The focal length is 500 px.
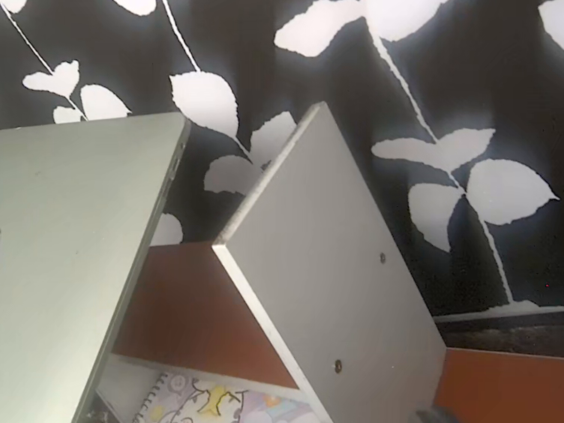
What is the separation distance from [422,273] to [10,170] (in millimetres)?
495

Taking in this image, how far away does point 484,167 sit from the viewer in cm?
56.6

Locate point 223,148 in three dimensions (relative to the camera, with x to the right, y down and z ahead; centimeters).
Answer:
(-7.9, -7.7, 63.3)

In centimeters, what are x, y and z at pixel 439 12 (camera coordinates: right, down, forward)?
(13.8, -17.2, 47.9)

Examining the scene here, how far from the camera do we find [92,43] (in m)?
0.59

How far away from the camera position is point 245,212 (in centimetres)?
29.9

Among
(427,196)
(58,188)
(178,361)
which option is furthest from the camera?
(427,196)

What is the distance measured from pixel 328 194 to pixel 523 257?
1.131ft

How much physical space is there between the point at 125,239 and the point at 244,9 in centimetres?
32.8

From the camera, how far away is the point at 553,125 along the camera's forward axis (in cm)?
52.2

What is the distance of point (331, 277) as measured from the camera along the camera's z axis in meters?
0.36

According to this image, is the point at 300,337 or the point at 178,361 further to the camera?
the point at 178,361

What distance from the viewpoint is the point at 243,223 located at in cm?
29.5

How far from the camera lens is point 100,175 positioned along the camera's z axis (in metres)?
0.31

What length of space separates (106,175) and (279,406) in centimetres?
29.4

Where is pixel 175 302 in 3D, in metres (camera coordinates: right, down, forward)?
(-0.107, 0.080, 0.487)

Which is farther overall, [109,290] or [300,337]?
[300,337]

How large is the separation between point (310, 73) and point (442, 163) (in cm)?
16.4

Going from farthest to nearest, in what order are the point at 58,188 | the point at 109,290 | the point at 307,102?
the point at 307,102, the point at 58,188, the point at 109,290

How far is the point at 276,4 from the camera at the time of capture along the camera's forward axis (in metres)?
0.51

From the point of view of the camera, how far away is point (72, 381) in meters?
0.25

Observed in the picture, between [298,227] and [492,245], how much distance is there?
36.0 cm

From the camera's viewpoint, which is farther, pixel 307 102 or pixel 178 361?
pixel 307 102
